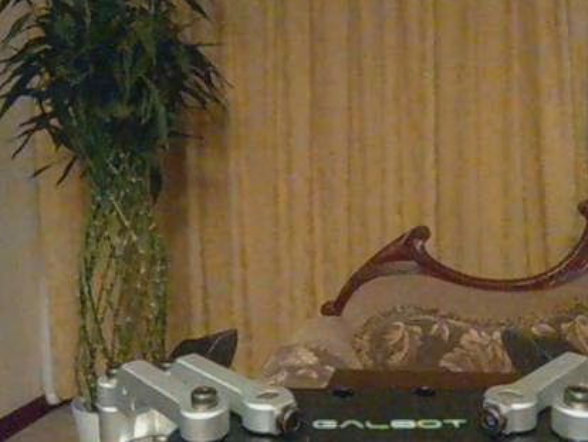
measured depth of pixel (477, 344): 157.4 centimeters
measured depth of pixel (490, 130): 228.0 centimeters
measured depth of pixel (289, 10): 243.0 centimeters
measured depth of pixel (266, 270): 256.1 centimeters
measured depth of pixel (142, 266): 202.1 centimeters
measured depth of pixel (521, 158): 226.1 centimeters
